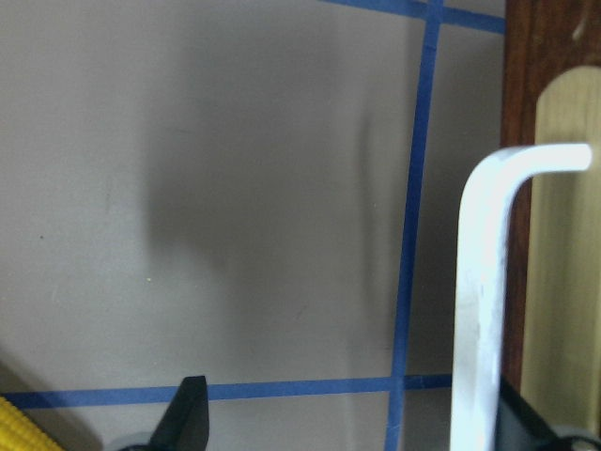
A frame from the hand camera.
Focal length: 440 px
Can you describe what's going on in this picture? The camera looks at a plain greyish surface crossed by blue lines that form a grid. On the right, a curved white bar stands out against a dark brown edge and a tan panel. Dark gripper parts poke in along the bottom, and a bit of something yellow and ridged shows in the lower left corner.
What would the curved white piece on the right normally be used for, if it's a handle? Gripping and pulling something open
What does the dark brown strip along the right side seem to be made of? It looks like it is made of wood.
How far should you strafe to line up with the white metal handle seen at <479, 282>? 40 millimetres right.
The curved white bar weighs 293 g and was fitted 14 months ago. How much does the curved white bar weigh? 293 g
